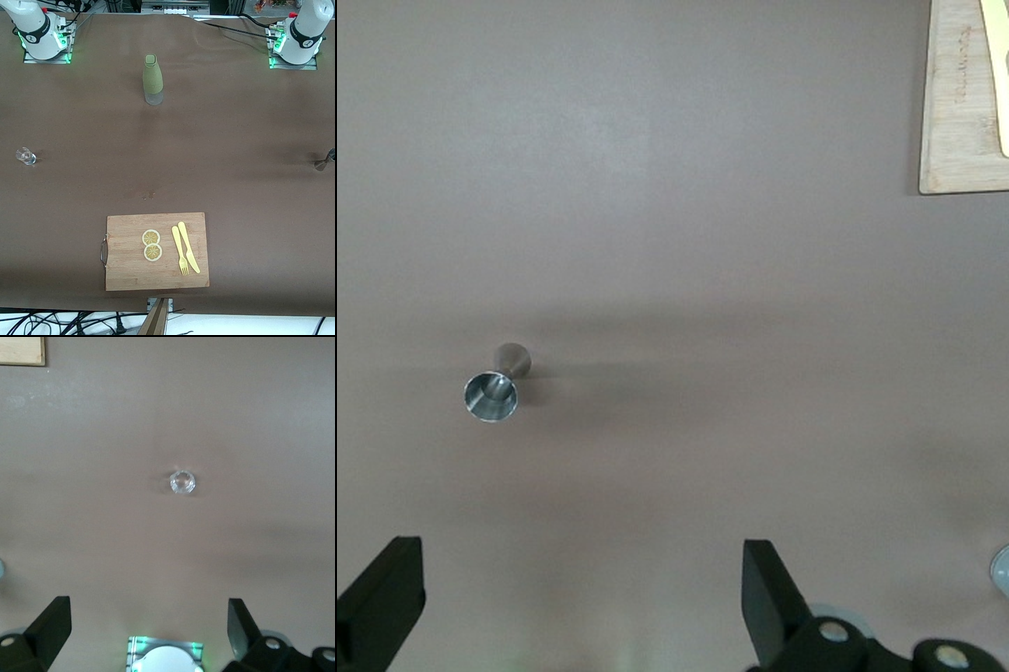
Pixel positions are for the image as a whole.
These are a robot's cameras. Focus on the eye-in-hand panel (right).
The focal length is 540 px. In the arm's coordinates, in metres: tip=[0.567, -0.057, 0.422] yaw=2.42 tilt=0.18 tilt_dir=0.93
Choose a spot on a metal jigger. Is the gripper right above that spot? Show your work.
Metal jigger: at (493, 391)
Where the gripper would land: (603, 293)
Offset right in the image: about -0.100 m
Offset up in the image: about -0.067 m
Image right, in the arm's axes = (cos(yaw), sin(yaw)) = (cos(2.42), sin(2.42)) = (-0.751, 0.661)
Image up, in the arm's axes = (-sin(yaw), cos(yaw)) = (-0.661, -0.751)
Move = offset right * image right + offset up * image up = -0.100 * (-0.751, 0.661) + (-0.067) * (-0.661, -0.751) = (0.119, -0.016) m
Target = tip + move = (0.567, -0.057) + (0.119, -0.016) = (0.686, -0.073) m
Distance to move = sqrt(0.119^2 + (-0.016)^2) = 0.120 m
Lined up (within 0.02 m)? 0.120 >= 0.02, so no
